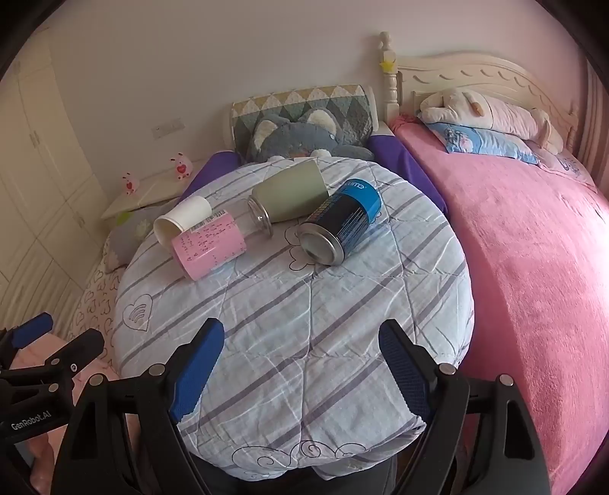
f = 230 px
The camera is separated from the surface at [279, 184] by 31.6 centimetres.
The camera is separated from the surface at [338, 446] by 15.4 centimetres.
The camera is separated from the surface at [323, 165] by 46.0 centimetres.
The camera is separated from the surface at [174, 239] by 27.1 centimetres.
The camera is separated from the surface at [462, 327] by 20.5 centimetres.
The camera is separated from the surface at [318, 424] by 16.7 centimetres.
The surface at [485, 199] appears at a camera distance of 53.4 centimetres.
